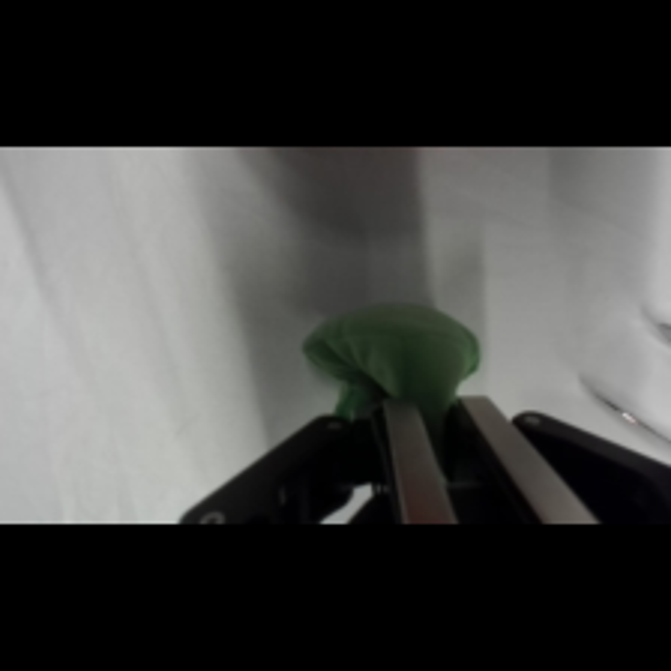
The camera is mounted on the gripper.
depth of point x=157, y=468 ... 22.9 centimetres.
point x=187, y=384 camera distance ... 21.4 centimetres.
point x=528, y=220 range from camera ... 19.3 centimetres.
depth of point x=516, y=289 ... 20.4 centimetres.
